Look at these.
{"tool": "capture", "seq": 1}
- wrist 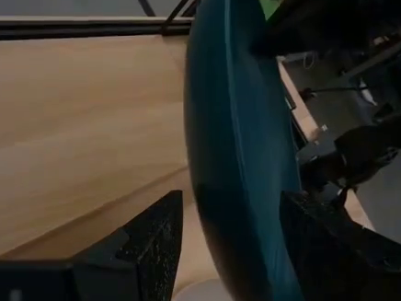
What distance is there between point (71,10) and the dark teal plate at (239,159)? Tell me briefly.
It comes to 1.738 meters.
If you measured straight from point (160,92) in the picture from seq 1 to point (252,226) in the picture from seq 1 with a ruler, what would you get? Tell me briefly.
Close to 0.332 meters.
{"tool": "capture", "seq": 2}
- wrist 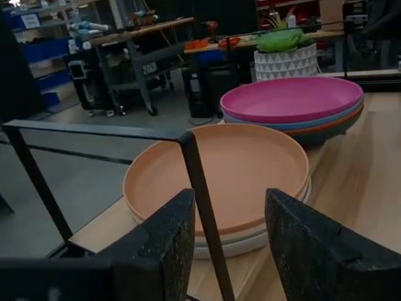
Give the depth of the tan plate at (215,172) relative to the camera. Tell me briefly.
The camera is 0.346 meters from the tan plate at (215,172).
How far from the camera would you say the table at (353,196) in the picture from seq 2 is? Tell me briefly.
Roughly 0.355 meters.
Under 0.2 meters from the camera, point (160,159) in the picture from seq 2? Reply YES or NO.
NO
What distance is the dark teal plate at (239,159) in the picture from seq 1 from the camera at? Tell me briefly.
Somewhere near 0.106 meters.
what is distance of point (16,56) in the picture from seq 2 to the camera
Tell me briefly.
The depth is 4.645 meters.
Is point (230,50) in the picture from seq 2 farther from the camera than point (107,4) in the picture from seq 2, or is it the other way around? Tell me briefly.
Point (107,4) in the picture from seq 2, it's more distant.
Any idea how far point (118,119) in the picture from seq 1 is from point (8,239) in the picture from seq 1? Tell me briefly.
Close to 0.168 meters.
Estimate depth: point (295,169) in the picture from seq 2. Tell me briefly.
It's 0.296 meters away.
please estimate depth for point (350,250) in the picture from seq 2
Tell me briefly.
It's 0.062 meters away.
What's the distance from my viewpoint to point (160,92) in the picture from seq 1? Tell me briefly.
Roughly 0.413 meters.
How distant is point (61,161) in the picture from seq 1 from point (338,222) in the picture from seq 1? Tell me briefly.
roughly 0.284 meters
